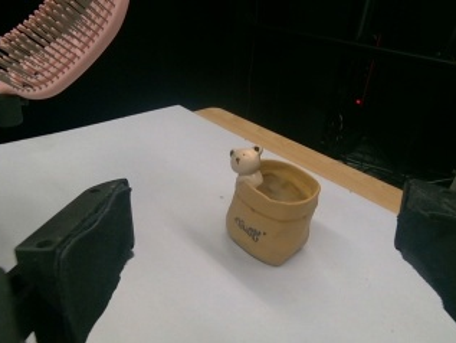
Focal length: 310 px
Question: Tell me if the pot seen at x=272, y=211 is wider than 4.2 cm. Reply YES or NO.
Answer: YES

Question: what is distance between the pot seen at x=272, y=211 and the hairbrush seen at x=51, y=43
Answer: 20.8 cm

